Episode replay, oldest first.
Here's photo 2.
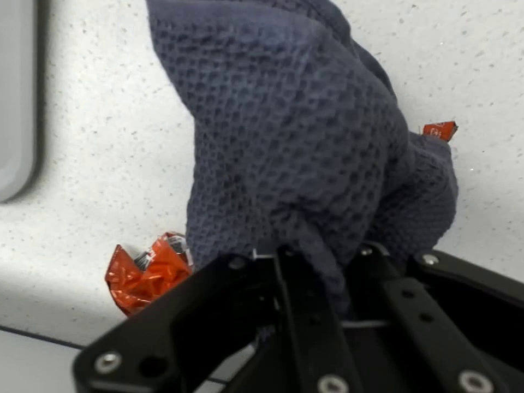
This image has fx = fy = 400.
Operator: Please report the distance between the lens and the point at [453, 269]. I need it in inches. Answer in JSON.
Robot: {"value_in": 4.6}
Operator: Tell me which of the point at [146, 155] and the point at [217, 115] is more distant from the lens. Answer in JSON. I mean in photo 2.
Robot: {"value": "point at [146, 155]"}
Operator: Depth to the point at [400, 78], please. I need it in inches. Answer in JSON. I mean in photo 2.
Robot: {"value_in": 10.7}
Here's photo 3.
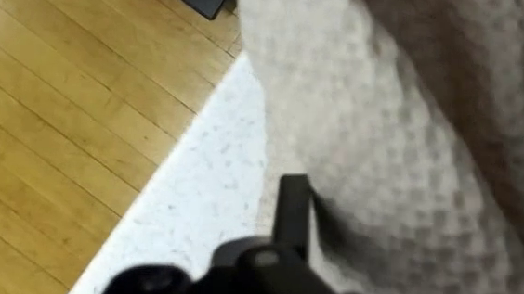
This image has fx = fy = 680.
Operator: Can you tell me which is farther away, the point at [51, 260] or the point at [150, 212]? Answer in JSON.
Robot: {"value": "point at [51, 260]"}
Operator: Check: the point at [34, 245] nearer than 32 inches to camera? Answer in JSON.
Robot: {"value": false}
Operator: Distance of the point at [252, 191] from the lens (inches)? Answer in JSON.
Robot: {"value_in": 9.4}
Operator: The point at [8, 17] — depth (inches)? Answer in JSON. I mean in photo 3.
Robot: {"value_in": 46.7}
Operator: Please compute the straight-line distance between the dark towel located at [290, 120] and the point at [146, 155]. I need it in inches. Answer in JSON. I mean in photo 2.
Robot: {"value_in": 7.9}
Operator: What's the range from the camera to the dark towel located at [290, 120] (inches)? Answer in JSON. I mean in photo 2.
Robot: {"value_in": 4.7}
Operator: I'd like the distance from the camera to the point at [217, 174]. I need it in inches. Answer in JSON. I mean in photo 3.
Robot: {"value_in": 9.5}
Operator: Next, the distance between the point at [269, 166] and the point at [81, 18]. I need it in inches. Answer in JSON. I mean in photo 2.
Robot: {"value_in": 8.0}
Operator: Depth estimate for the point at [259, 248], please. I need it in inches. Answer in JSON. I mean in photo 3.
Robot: {"value_in": 4.9}
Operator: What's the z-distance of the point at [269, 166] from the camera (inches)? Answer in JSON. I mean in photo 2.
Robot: {"value_in": 4.9}
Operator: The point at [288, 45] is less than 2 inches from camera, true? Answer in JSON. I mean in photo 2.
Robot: {"value": false}
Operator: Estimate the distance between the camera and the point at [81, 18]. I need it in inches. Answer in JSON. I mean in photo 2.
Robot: {"value_in": 9.8}
